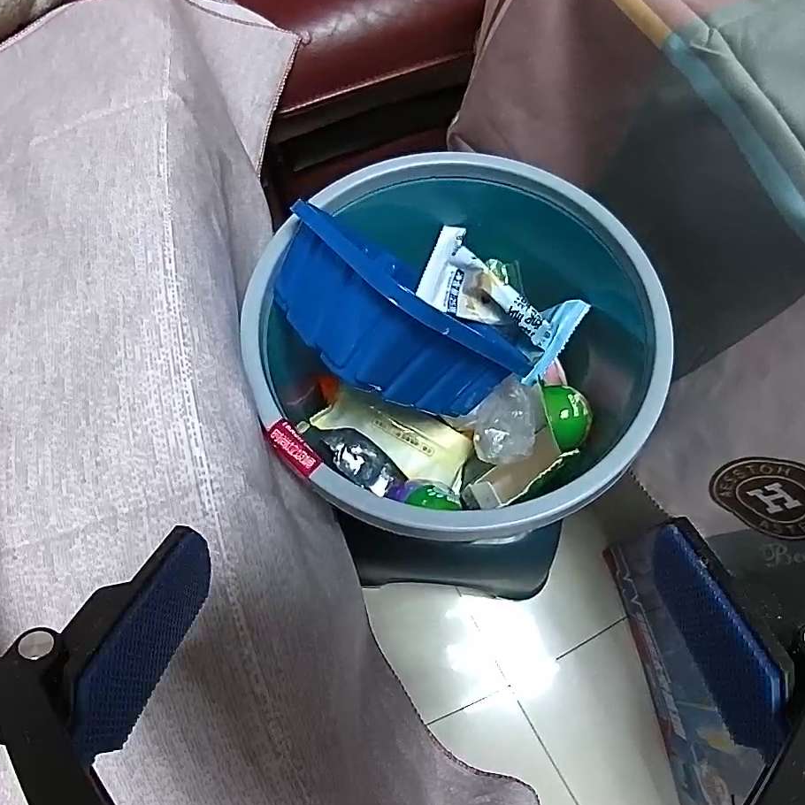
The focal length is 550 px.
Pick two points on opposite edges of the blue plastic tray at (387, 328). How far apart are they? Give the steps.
Actual span ≈ 13.8 cm
Edge pixels: (281, 262), (488, 394)
Apparent span = √((488 − 281)² + (394 − 262)²) = 246 px
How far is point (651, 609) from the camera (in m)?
0.530
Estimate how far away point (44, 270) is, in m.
0.218
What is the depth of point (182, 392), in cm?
19.6
